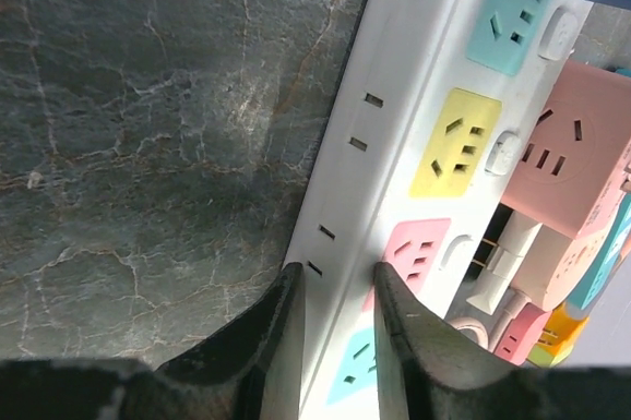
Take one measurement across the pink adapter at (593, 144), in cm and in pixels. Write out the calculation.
Actual span ≈ 5.8 cm
Endpoints: (554, 229), (625, 77)
Span in the image = √((625 - 554)² + (229 - 77)²) = 168 px
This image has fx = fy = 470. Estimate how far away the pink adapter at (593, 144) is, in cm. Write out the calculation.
Depth = focal length · actual span / span in the image = 470 · 5.8 / 168 = 16.2 cm
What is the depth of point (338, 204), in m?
0.141
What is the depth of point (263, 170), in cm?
13.7
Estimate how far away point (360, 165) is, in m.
0.135
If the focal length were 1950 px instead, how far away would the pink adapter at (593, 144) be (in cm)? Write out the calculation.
Depth = focal length · actual span / span in the image = 1950 · 5.8 / 168 = 67.3 cm
